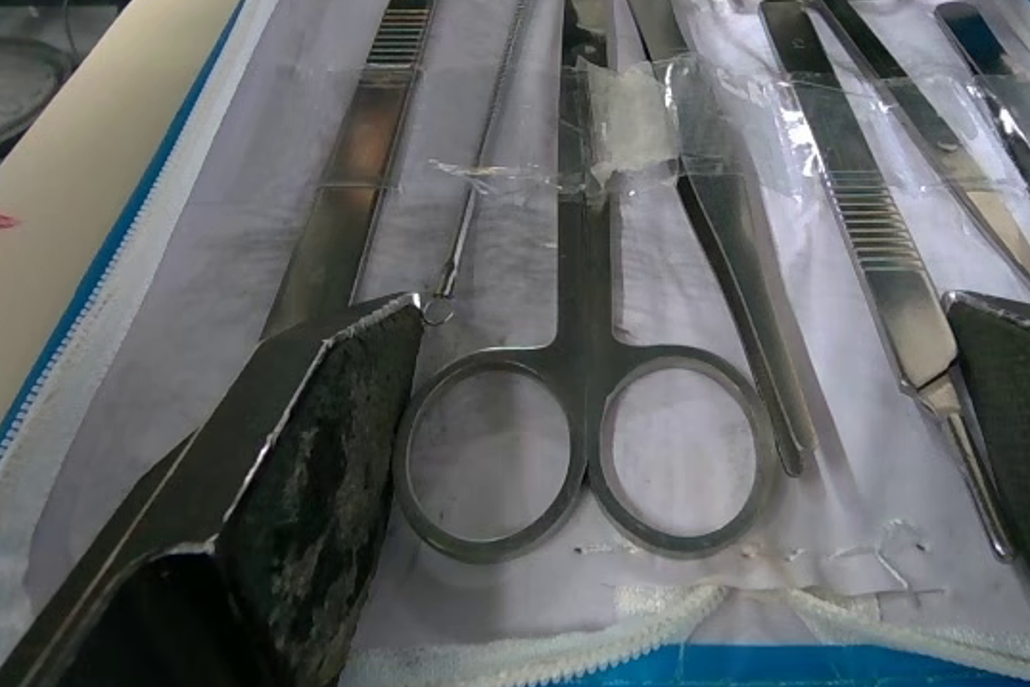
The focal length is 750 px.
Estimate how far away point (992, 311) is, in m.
0.09
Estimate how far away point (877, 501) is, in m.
0.09
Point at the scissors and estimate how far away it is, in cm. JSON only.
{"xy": [584, 365], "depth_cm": 9.7}
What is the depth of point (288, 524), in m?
0.06
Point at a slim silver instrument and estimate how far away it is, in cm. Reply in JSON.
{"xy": [890, 269], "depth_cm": 10.9}
